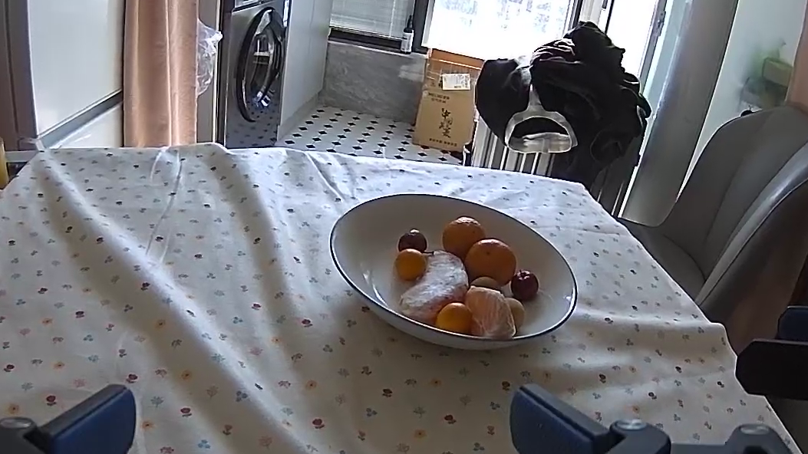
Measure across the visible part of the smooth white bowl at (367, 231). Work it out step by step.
Real size ≈ 20.7 cm
Edges: (331, 231), (570, 313)
Size in pixels = √((570 − 331)² + (313 − 231)²) = 253 px
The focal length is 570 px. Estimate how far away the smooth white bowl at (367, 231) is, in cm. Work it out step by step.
Depth = focal length × real size / size in pixels = 570 × 20.7 / 253 = 46.6 cm
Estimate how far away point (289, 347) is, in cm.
40.4
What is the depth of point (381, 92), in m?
2.975
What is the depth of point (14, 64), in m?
0.938
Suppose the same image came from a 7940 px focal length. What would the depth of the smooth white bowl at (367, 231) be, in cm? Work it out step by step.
Depth = focal length × real size / size in pixels = 7940 × 20.7 / 253 = 649.6 cm
